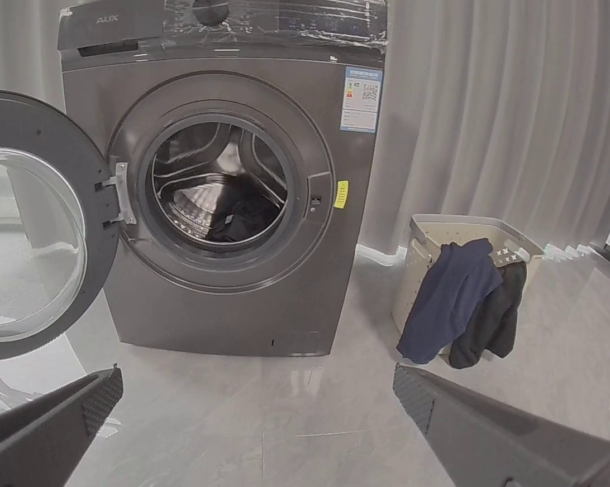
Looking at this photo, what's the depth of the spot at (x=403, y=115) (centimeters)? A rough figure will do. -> 107 centimeters.
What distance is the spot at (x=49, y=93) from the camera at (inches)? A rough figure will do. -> 29 inches.
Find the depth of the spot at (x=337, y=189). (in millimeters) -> 557 millimeters.
